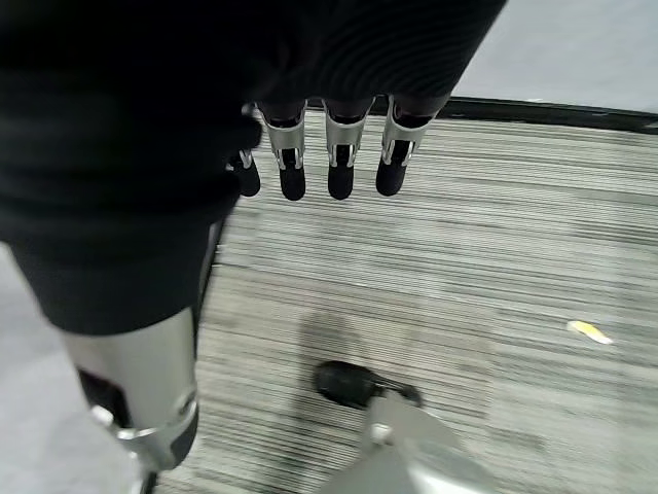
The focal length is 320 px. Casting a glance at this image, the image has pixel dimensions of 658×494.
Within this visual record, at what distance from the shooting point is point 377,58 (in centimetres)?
7.1

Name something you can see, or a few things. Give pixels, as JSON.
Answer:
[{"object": "small yellowish scrap", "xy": [585, 329]}, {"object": "striped floor mat", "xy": [494, 268]}]

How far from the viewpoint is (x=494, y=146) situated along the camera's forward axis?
64.7cm

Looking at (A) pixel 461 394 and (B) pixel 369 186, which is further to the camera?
(B) pixel 369 186

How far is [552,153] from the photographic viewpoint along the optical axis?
62.5 centimetres

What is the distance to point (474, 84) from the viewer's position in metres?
0.585

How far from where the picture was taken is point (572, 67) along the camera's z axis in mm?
515

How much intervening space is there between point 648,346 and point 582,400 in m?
0.146

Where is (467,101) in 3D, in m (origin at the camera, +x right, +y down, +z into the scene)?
(0.302, -0.316, 0.635)

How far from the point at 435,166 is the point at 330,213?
232mm

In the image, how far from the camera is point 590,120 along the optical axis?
0.611 metres

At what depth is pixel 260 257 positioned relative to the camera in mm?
670

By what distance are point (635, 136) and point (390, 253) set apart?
0.515m

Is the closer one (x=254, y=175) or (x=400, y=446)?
(x=254, y=175)

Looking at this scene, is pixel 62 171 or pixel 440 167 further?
pixel 440 167

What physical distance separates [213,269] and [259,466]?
1.248 ft

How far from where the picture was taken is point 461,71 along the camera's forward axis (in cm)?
8.6

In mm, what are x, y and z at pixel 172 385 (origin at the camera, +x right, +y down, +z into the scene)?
(-35, 30, 80)
